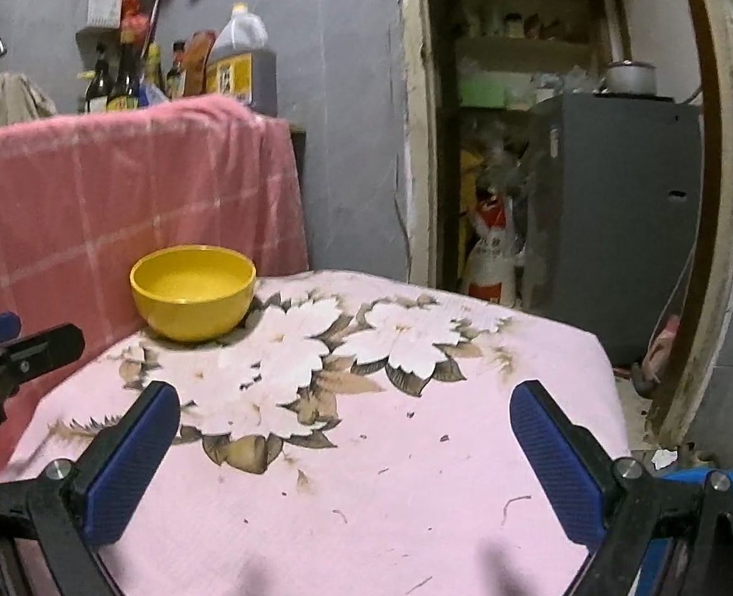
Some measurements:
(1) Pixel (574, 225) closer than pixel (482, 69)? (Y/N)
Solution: Y.
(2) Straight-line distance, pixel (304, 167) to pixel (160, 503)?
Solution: 68.6 centimeters.
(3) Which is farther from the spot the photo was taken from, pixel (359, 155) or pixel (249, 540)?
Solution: Pixel (359, 155).
